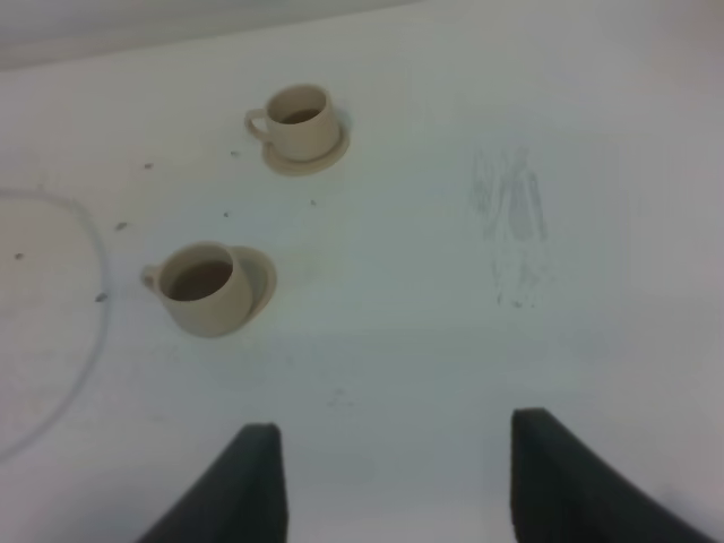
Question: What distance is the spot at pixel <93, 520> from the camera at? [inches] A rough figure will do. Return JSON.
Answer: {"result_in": 4}

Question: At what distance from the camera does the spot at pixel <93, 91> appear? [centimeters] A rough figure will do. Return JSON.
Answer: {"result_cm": 66}

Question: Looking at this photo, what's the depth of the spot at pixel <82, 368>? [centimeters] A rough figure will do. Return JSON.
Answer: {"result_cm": 44}

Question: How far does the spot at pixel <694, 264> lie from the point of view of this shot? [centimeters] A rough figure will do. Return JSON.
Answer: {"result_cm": 41}

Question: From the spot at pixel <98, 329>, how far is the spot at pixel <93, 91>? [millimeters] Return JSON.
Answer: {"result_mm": 305}

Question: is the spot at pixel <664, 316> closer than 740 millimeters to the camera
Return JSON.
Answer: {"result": true}

